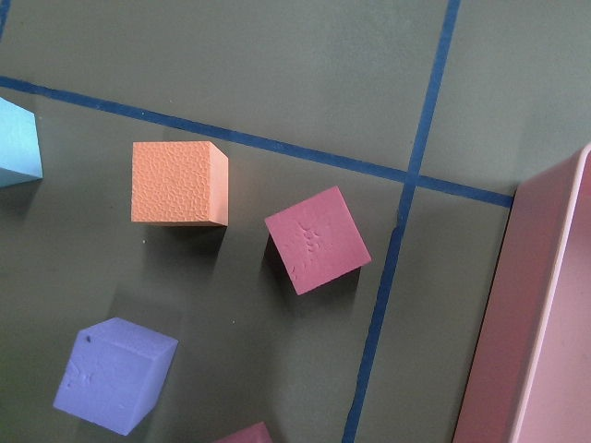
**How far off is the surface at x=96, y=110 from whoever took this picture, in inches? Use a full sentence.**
In camera coordinates, the surface at x=96, y=110 has a depth of 15.2 inches.

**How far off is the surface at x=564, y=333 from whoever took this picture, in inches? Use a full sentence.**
Seen from the camera, the surface at x=564, y=333 lies at a depth of 14.0 inches.

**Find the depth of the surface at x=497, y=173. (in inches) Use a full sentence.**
From where the picture was taken, the surface at x=497, y=173 is about 14.5 inches away.

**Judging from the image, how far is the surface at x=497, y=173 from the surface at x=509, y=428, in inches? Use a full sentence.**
The Euclidean distance from the surface at x=497, y=173 to the surface at x=509, y=428 measures 8.0 inches.

